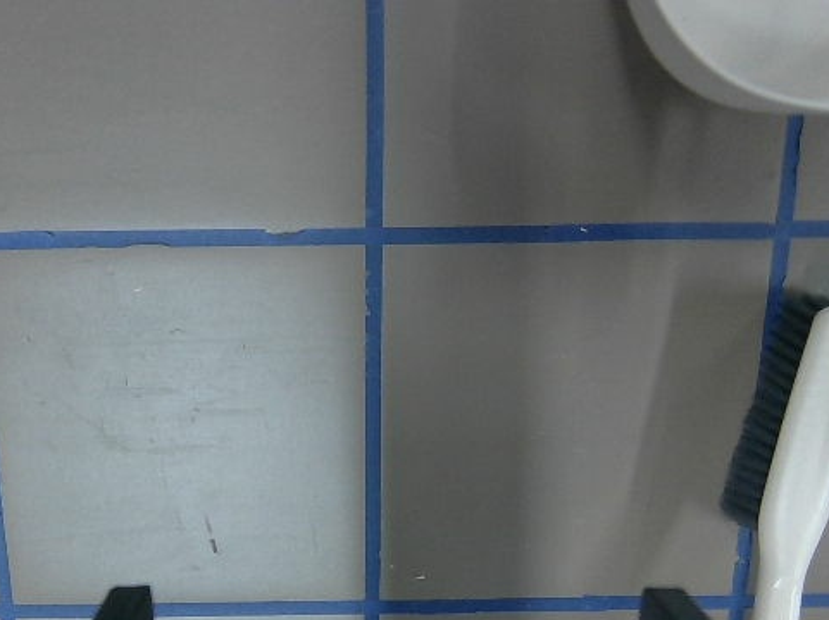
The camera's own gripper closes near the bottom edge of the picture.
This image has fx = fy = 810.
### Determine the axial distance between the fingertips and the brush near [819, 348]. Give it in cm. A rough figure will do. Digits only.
29

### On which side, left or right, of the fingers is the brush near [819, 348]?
right

